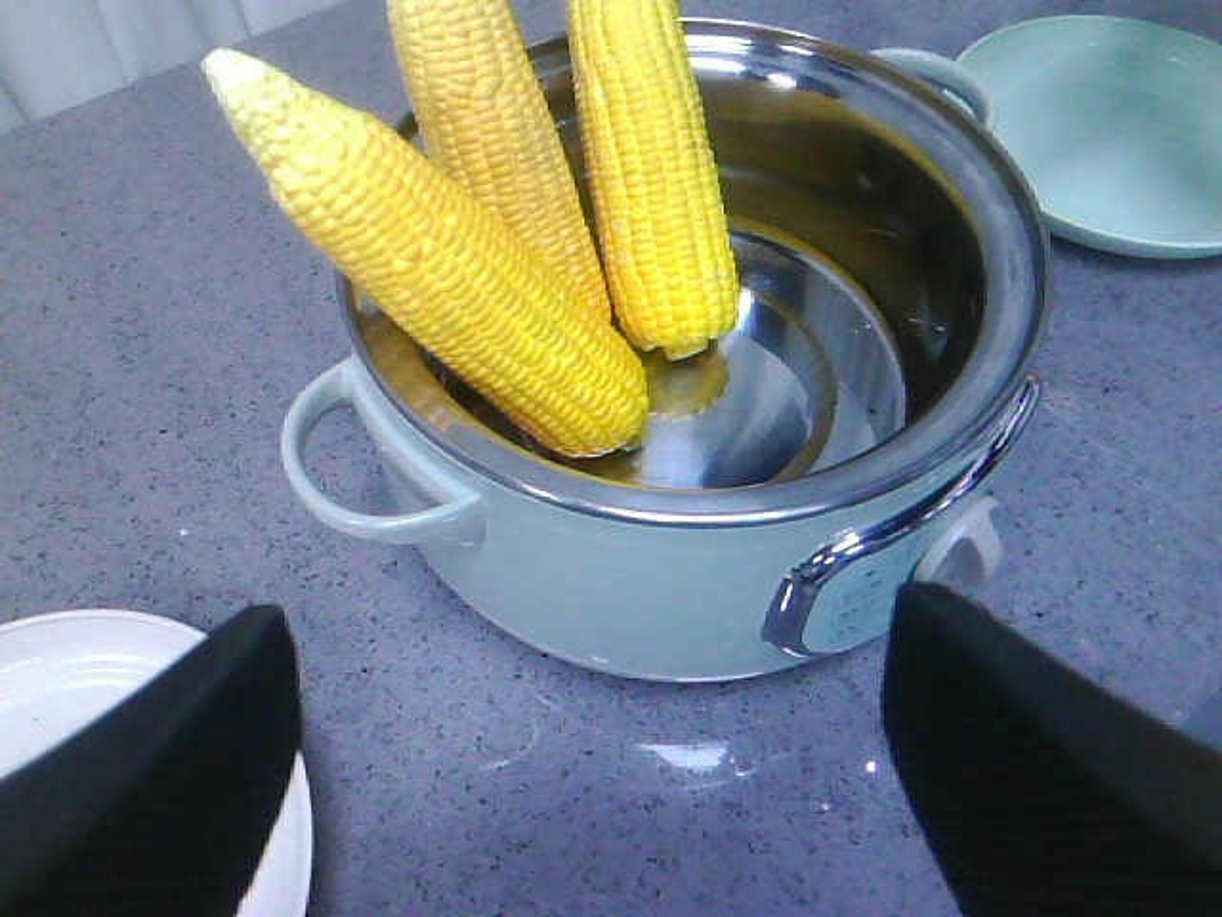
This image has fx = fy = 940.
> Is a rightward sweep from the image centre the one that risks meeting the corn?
No.
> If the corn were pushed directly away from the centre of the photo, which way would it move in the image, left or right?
Left.
